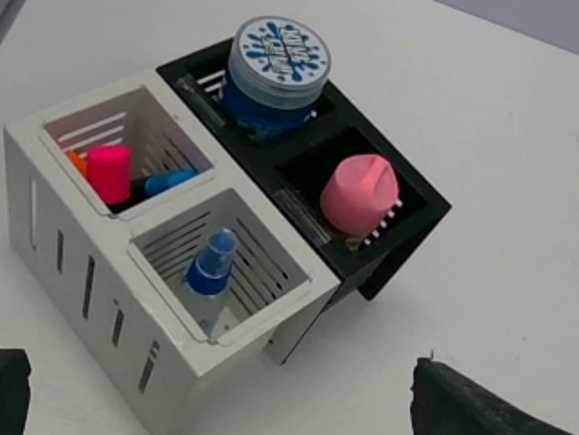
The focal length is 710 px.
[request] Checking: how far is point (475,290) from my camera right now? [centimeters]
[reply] Somewhere near 61.3 centimeters.
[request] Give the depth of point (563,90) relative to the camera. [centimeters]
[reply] Maybe 81.5 centimeters.
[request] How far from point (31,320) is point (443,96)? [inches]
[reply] Looks like 18.6 inches.
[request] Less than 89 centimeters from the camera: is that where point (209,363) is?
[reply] Yes.
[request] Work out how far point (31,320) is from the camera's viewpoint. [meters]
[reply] About 0.474 meters.
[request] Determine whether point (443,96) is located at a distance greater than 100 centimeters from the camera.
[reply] No.
